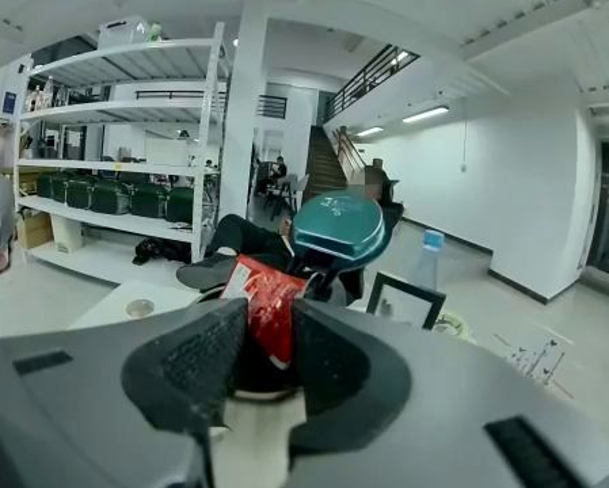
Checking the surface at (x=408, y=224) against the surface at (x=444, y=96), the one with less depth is the surface at (x=444, y=96).
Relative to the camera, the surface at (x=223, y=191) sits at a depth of 5.1 ft.
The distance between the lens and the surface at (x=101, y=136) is 13.8 ft.
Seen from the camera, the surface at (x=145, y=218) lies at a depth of 4.1 ft.
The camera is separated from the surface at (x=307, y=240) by 0.5 ft.
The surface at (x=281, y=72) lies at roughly 18.7 ft from the camera.
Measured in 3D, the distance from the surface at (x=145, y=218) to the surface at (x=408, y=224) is 16.7 ft.
